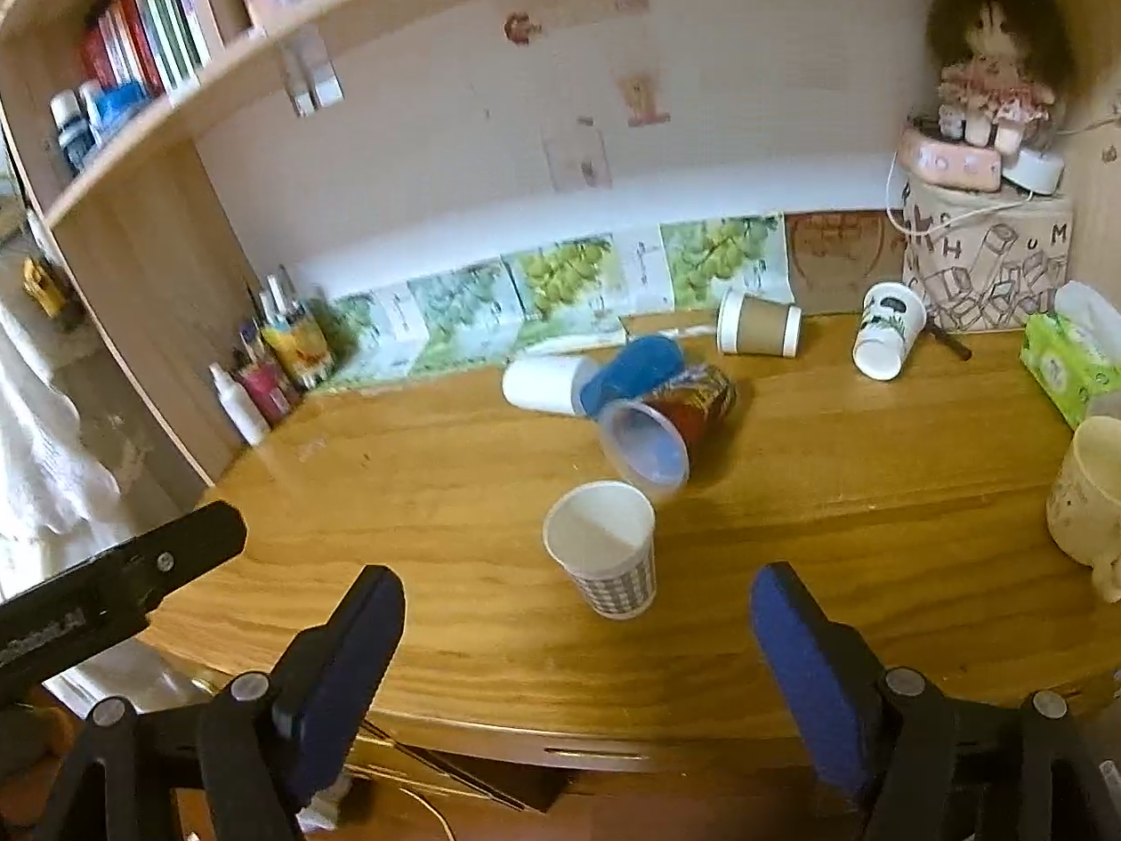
[request] Seen from the reverse side of a transparent slide of this photo, which side of the checked paper cup near 605,546 is the white printed cup near 888,328 on: right or left?
[reply] left
[request] A lid slides in horizontally and hides the doll only after hiding the brown sleeved cup near 761,324. From which side of the image does it enter: left or right?
[reply] left
[request] Which way should I push the checked paper cup near 605,546 to get it farther from the doll: left or right, from the camera's view?
[reply] left
[request] In a list sorted by increasing x-coordinate, would an object exactly at the image centre come before or after the white printed cup near 888,328?
[reply] before
